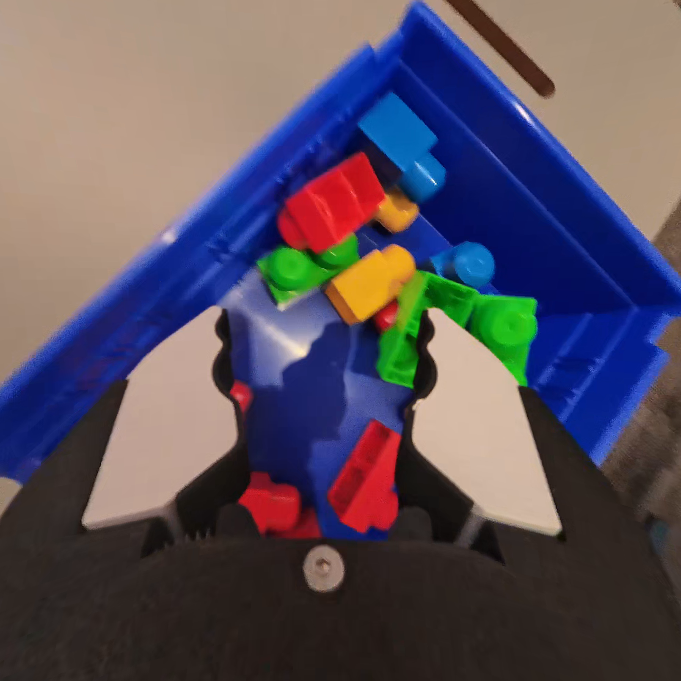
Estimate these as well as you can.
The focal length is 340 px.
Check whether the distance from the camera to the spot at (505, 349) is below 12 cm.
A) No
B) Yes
A
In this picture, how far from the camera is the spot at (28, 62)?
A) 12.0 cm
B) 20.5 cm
B
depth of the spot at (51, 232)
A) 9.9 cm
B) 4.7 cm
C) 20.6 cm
C
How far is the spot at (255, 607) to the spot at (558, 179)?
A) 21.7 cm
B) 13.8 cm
A
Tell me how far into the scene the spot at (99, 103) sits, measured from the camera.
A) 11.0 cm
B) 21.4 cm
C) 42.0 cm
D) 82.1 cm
B
